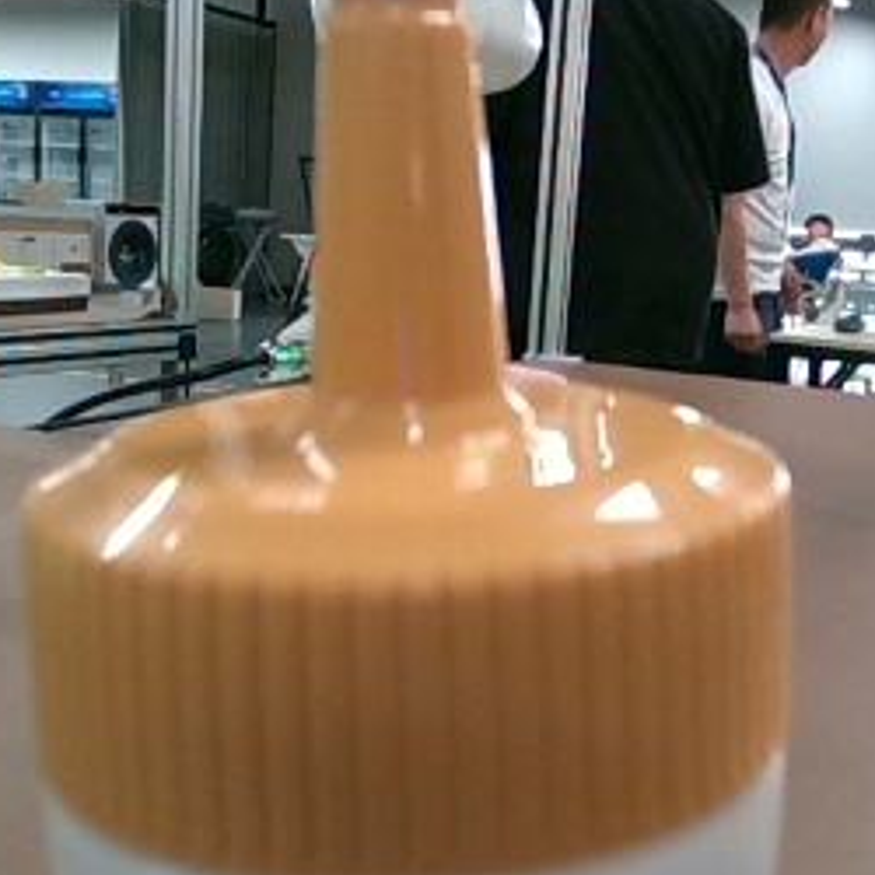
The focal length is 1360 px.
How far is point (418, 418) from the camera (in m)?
0.09
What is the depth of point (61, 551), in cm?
8.2
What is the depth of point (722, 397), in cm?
153.4
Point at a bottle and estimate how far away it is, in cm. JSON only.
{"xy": [407, 635], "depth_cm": 7.6}
